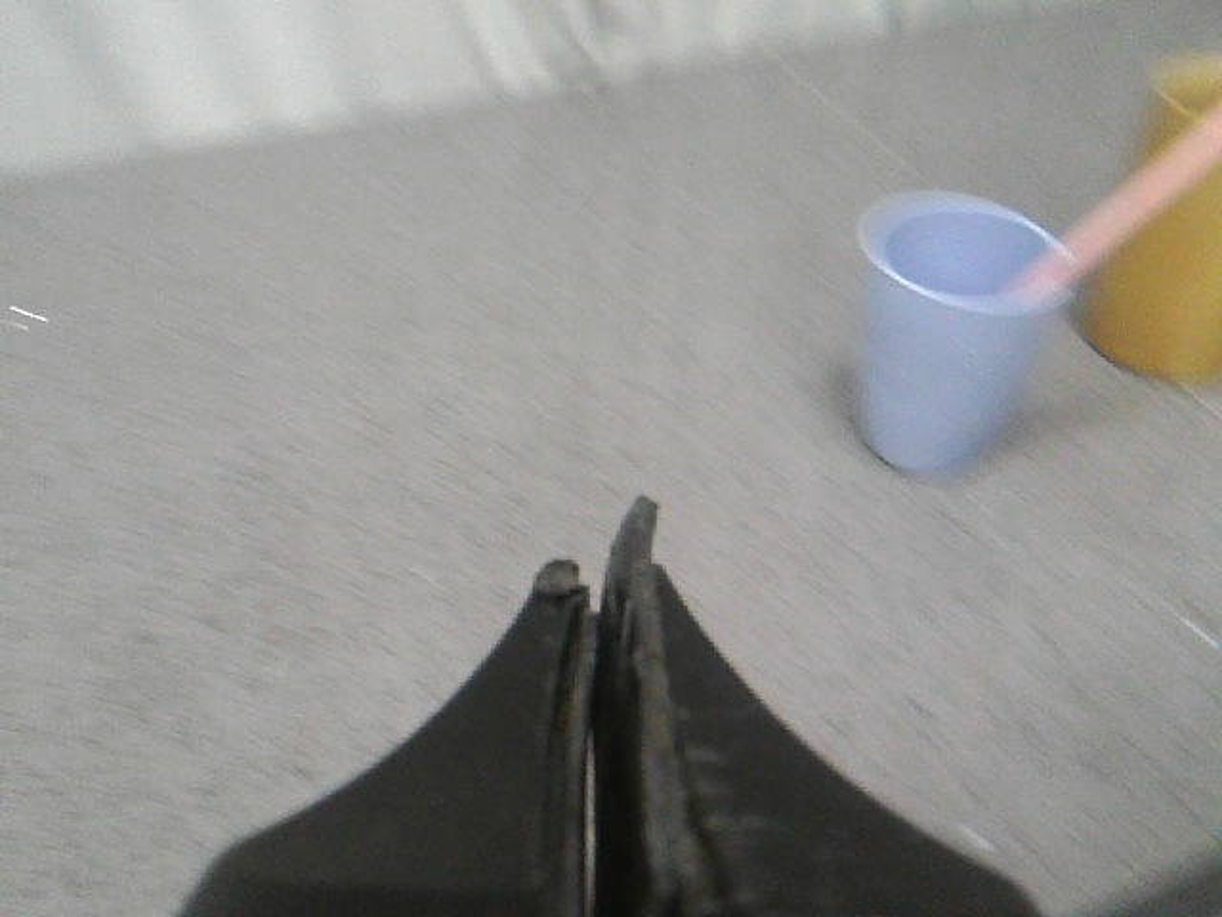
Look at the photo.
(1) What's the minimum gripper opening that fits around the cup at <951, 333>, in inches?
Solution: approximately 2.7 in
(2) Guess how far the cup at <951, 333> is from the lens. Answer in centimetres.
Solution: approximately 37.1 cm
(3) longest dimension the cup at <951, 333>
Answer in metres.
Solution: approximately 0.121 m
